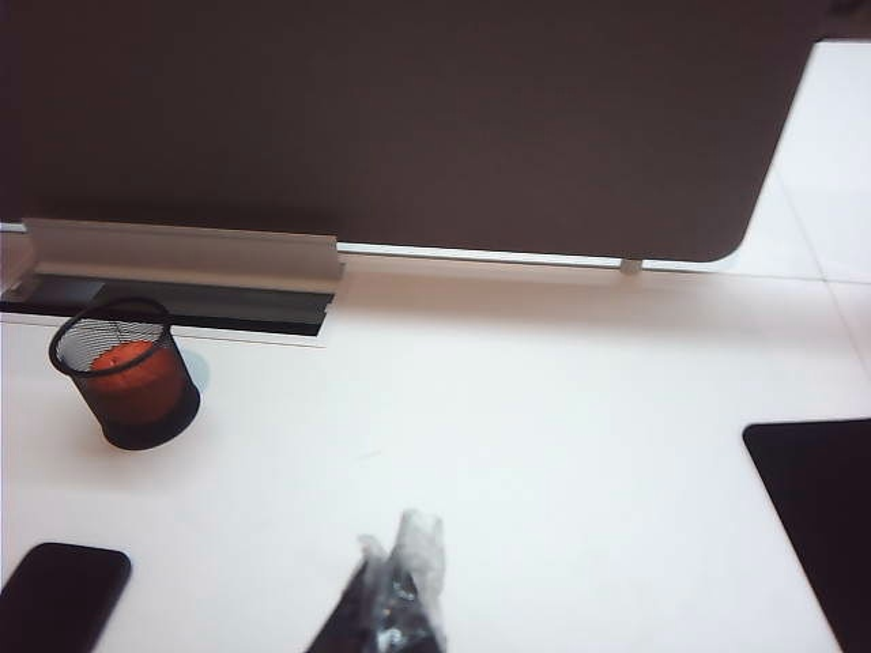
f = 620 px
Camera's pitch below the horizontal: 42 degrees
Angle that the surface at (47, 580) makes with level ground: 1 degree
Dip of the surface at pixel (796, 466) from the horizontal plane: 0 degrees
